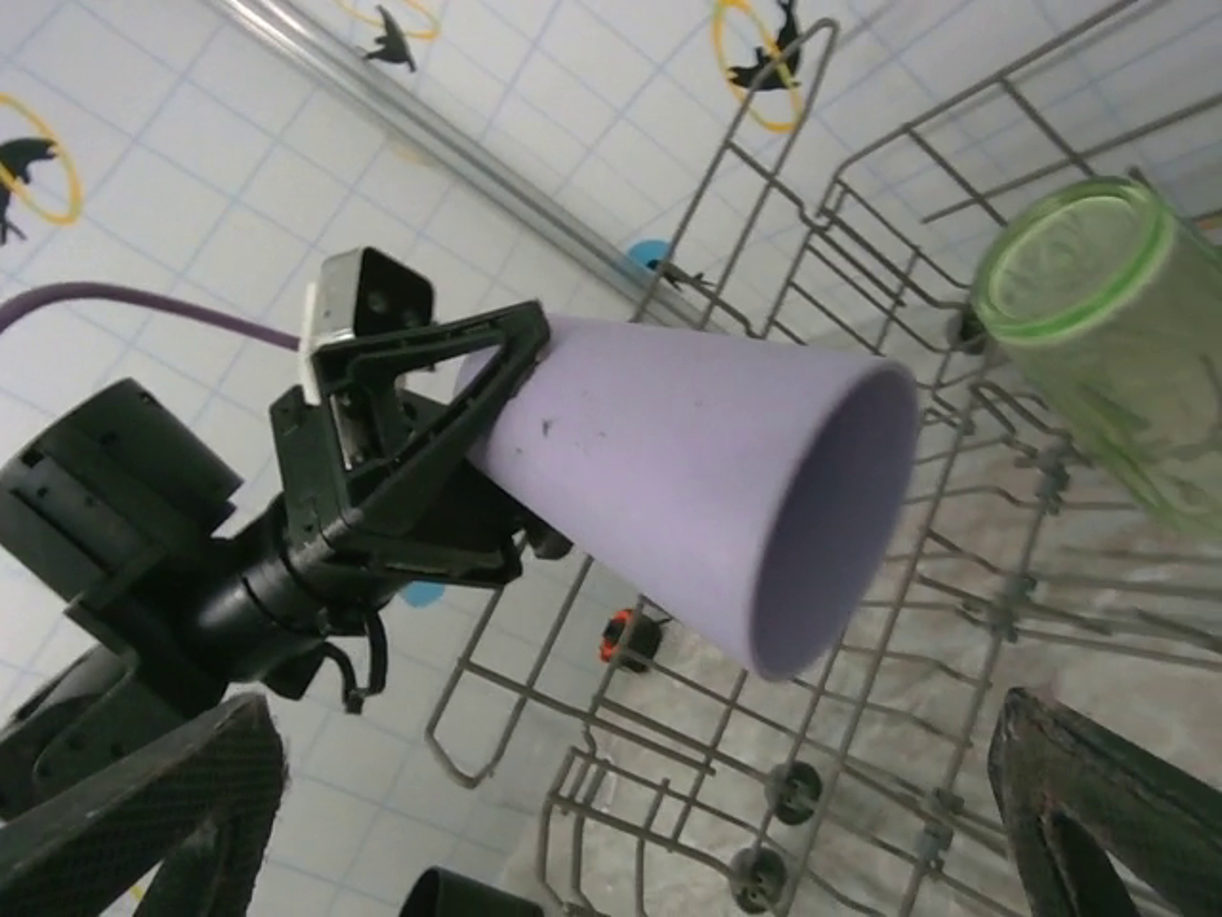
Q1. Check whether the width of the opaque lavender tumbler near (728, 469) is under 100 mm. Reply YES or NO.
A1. YES.

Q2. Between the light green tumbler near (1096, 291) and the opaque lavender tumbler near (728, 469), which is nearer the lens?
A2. opaque lavender tumbler

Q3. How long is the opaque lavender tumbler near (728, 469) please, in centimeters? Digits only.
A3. 11.4

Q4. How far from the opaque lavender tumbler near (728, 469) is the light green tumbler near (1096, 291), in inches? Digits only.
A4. 5.9

